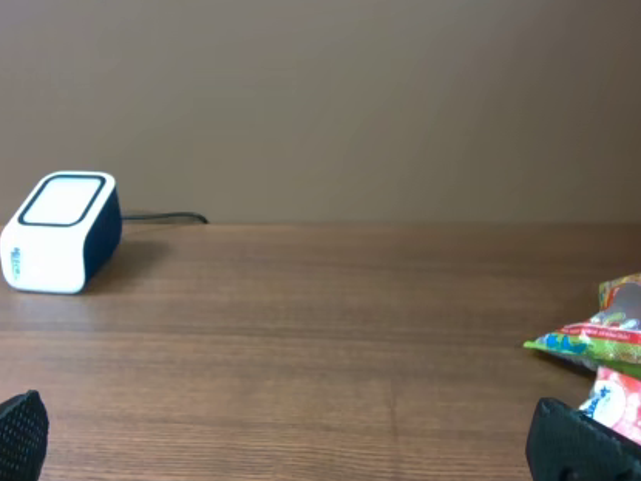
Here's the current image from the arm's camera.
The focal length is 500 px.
> Looking at this photo, what's the depth of the point at (190, 436)?
Looks like 328 millimeters.
> closer one? the point at (166, 421) / the point at (187, 25)
The point at (166, 421) is the nearer one.
> Need depth of the point at (243, 453) from the camera.
The camera is 318 millimeters from the point at (243, 453).
> The point at (190, 436) to the point at (187, 25), how far?
Approximately 427 millimeters.
